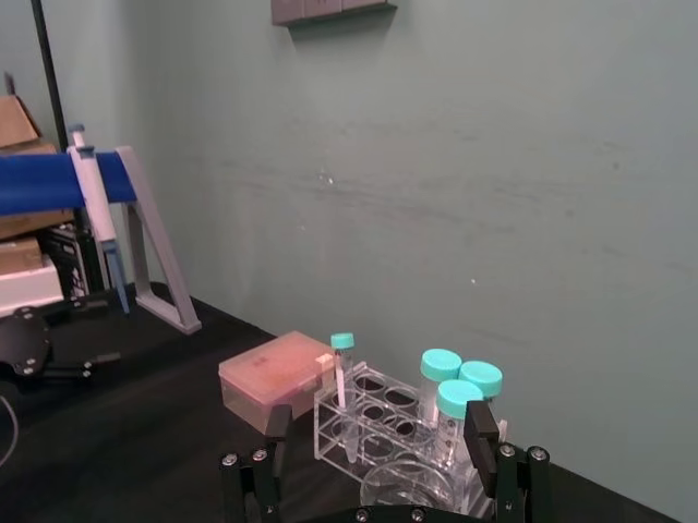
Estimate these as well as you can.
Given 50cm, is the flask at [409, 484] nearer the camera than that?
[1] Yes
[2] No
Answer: 1
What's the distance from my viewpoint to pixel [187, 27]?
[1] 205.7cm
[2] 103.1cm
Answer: 2
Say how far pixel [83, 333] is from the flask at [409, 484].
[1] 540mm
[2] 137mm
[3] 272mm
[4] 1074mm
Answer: 1
